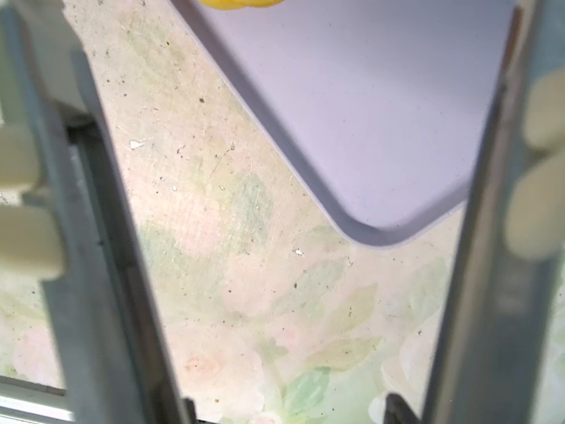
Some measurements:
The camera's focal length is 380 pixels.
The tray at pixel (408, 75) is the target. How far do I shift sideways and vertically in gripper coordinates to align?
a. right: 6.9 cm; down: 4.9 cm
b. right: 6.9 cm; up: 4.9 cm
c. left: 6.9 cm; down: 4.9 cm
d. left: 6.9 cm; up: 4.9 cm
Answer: b
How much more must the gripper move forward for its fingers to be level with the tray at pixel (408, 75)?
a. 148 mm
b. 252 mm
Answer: a
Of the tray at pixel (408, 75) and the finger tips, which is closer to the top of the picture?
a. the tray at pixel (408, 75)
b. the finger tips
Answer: a
